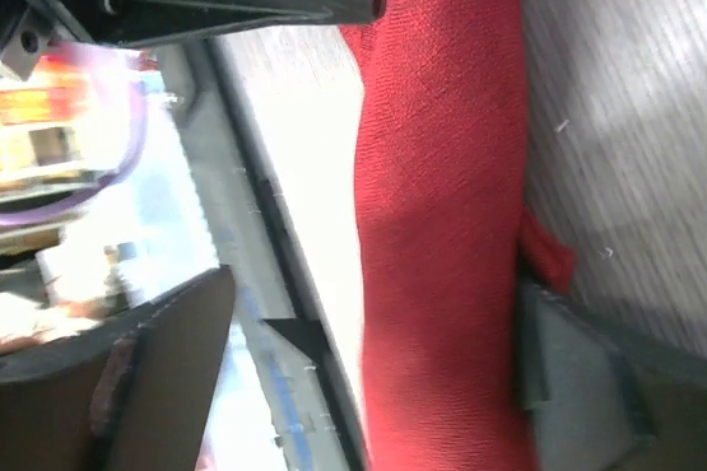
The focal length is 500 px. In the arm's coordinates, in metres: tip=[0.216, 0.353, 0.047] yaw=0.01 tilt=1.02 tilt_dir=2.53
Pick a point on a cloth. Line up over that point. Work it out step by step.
Cloth: at (442, 223)
Going straight down, the gripper lands at: (454, 254)
Offset right in the picture ≈ 0.024 m (measured in the arm's xy plane; from this camera angle, the point appears left of the landing spot)
Offset up in the picture ≈ 0.025 m
Picture right, in the arm's axes = (cos(yaw), sin(yaw)) = (cos(0.01), sin(0.01)) = (1.000, 0.010)
Picture up, in the arm's axes = (-sin(yaw), cos(yaw)) = (-0.010, 1.000)
Move = offset right · picture right + offset up · picture up = 0.024 · (1.000, 0.010) + 0.025 · (-0.010, 1.000) = (0.024, 0.025) m
New position = tip + move = (0.216, 0.353) + (0.024, 0.025) = (0.240, 0.378) m
Distance to move = √(0.024² + 0.025²) = 0.035 m
Lined up before moving (within 0.02 m)? 0.035 ≥ 0.02, so no
